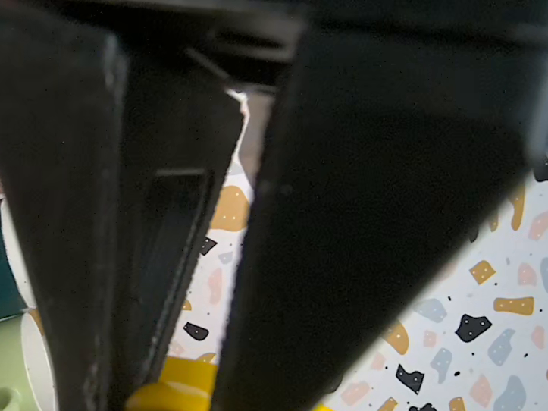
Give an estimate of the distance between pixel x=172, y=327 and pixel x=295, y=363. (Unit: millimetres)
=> 37
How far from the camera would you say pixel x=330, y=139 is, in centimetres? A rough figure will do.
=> 5
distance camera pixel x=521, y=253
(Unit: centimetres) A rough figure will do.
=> 76
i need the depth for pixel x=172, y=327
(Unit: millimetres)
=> 90
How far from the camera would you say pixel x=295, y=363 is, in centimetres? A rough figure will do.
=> 6
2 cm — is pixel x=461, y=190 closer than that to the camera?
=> No.
